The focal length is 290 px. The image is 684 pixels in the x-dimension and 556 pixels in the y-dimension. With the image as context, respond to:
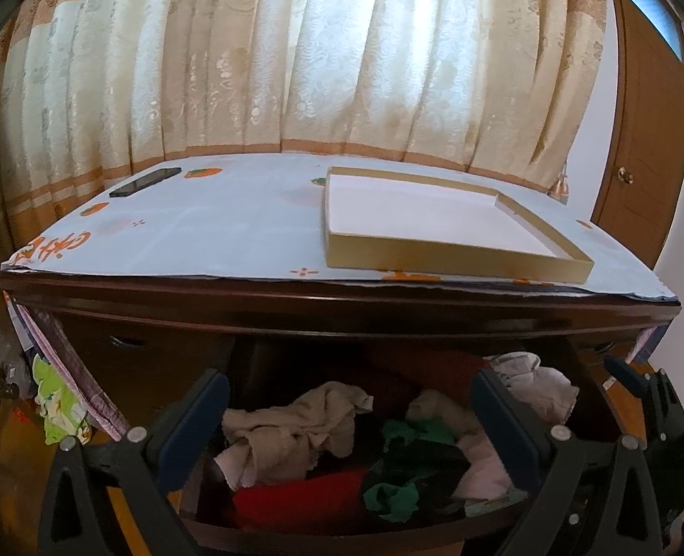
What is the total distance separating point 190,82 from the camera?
0.527 meters

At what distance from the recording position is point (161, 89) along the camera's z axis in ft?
1.714

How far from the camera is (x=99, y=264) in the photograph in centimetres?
20.5

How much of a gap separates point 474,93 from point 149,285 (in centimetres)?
79.9

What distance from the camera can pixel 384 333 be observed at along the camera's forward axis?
0.764 ft

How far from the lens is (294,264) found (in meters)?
0.227

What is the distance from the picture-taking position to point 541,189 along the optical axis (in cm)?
73.1

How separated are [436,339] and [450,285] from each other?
0.177 feet

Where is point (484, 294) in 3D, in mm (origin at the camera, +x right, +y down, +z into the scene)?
(118, 13, 219)

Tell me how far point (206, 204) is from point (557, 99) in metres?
0.927

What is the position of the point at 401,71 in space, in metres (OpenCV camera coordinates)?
(0.141, -0.504, 0.562)

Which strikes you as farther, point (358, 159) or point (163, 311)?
point (358, 159)

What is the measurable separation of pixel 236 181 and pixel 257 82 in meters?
0.332

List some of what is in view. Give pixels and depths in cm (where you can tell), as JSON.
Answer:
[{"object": "black phone", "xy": [145, 181], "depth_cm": 44.7}, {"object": "wooden door", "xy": [641, 145]}, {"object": "shallow gold-rimmed box", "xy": [456, 259], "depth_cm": 22.7}, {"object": "dark wooden drawer", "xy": [338, 542]}]

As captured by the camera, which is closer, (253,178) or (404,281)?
(404,281)

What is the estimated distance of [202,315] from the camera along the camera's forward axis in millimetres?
216

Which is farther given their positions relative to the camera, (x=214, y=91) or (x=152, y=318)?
(x=214, y=91)

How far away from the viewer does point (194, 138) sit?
0.630 m
